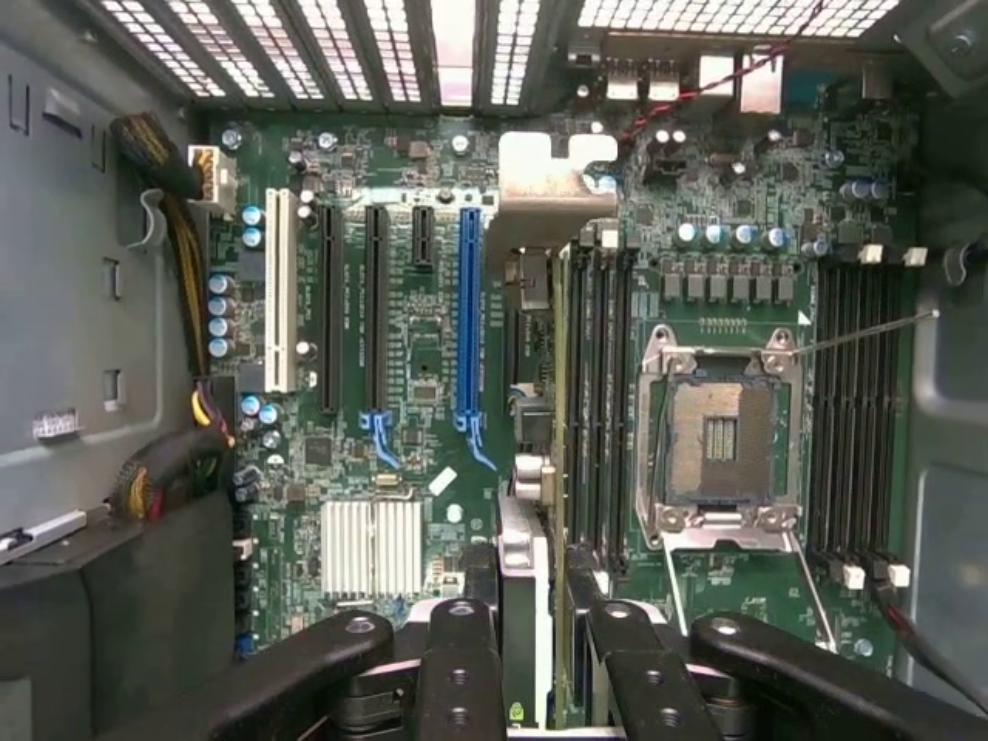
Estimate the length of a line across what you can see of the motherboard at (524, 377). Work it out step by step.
Physical span ≈ 28.6 cm
Edge pixels: (214, 369), (848, 387)
Apparent span = √((848 − 214)² + (387 − 369)²) = 634 px
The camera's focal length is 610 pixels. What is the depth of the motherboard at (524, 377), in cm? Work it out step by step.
Distance from the camera = focal length × physical span ÷ apparent span = 610 × 28.6 ÷ 634 = 27.5 cm
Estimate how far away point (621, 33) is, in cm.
23.4
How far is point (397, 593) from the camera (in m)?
0.27
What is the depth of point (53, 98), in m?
0.18
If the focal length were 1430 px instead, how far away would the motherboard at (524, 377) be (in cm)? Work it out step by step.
Distance from the camera = focal length × physical span ÷ apparent span = 1430 × 28.6 ÷ 634 = 64.5 cm
